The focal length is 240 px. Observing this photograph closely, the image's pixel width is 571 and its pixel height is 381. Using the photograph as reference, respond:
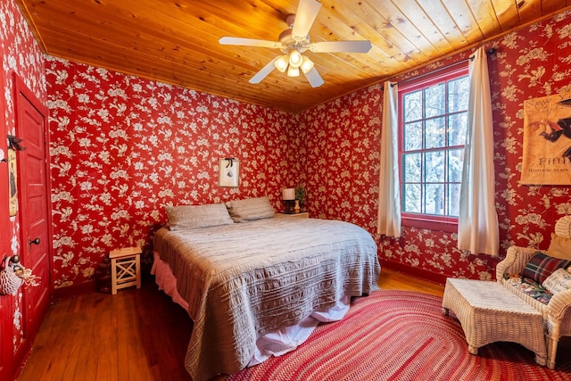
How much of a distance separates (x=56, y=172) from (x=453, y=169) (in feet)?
13.6

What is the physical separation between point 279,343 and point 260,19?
2.38m

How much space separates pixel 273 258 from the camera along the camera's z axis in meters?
1.69

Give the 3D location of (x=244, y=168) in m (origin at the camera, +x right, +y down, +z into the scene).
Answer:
(-0.65, -0.35, 3.76)

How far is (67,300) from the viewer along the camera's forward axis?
2389 mm

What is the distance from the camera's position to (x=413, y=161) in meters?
2.99

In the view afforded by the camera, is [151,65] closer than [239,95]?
Yes

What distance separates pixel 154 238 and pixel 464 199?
3.33 meters

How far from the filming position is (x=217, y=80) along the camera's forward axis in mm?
3021

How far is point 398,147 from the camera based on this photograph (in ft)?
10.1

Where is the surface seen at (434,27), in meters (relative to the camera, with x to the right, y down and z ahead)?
(1.27, -1.39, 2.04)

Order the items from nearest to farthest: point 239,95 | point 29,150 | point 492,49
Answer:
point 29,150, point 492,49, point 239,95

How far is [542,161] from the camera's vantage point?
2.02 m

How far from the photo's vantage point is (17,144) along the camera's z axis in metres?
1.50

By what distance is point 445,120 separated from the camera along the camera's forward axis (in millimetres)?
2682

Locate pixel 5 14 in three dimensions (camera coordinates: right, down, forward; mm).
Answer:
(-1679, -1055, 1441)

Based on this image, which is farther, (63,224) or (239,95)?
(239,95)

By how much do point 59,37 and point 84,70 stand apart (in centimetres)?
47

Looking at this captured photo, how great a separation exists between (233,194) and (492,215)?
3064mm

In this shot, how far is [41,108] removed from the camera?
6.90ft

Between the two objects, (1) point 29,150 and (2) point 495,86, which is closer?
(1) point 29,150

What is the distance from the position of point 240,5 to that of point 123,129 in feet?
6.40

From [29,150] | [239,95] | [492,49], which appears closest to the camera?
[29,150]
